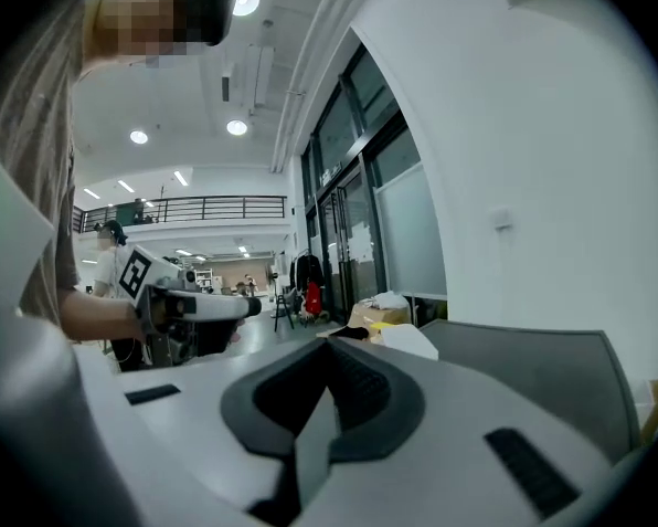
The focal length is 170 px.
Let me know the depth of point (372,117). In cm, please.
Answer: 182.3cm from the camera.
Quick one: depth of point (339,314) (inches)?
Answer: It's roughly 119.4in from the lens.
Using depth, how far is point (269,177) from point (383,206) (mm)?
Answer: About 4597mm apart.
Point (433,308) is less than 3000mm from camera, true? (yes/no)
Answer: yes
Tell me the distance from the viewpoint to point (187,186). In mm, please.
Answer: About 3832mm from the camera.
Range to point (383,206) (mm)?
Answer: 1820mm.
